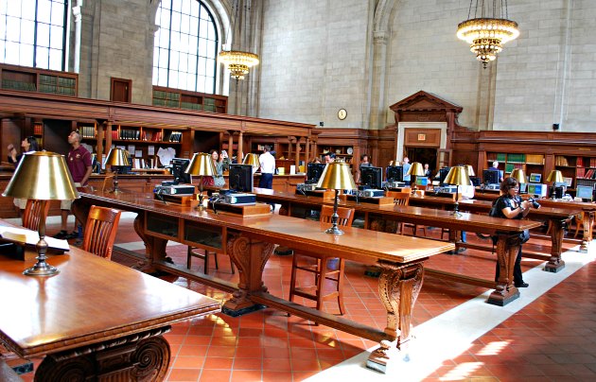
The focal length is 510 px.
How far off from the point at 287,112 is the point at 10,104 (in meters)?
10.1

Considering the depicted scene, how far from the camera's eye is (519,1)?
13.2 m

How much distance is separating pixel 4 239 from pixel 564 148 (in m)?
12.5

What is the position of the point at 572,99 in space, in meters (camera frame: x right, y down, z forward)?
(6.71, -2.23, 12.52)

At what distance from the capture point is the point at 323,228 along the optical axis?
436 centimetres

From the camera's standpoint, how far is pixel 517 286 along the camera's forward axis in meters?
6.02

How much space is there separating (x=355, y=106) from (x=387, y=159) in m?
1.95

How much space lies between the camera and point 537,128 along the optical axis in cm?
1279

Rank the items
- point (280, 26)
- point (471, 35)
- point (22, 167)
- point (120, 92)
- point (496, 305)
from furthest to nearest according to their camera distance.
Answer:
point (280, 26)
point (120, 92)
point (471, 35)
point (496, 305)
point (22, 167)

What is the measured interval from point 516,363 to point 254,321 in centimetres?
206

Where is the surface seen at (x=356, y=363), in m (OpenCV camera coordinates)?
(0.41, 1.21, 3.59)

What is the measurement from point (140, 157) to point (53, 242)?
1143 centimetres

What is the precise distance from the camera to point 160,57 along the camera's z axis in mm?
16547

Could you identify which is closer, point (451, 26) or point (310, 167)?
point (310, 167)

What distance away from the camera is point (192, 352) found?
363 centimetres

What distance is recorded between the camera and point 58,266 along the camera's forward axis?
2674mm

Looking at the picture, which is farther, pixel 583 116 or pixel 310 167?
pixel 583 116

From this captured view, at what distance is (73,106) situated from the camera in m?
10.0

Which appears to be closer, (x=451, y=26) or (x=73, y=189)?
(x=73, y=189)

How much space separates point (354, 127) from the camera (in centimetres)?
1606

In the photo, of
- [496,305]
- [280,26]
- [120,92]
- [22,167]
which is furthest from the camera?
[280,26]

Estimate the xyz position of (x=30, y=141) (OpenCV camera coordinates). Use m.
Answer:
(-4.13, -0.77, 7.93)

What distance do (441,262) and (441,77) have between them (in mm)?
8842
